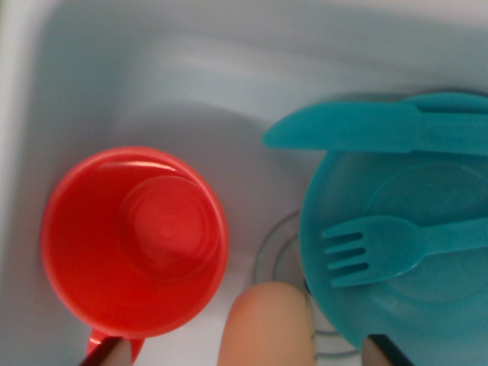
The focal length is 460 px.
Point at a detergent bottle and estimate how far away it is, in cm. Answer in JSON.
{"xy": [265, 324], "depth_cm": 13.8}
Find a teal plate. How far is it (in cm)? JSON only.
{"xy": [412, 313], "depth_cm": 17.1}
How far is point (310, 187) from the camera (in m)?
0.170
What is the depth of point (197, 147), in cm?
18.3
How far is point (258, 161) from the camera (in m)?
0.182
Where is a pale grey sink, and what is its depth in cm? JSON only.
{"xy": [229, 91], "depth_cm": 18.0}
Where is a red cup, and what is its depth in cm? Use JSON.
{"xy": [136, 240], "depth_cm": 18.4}
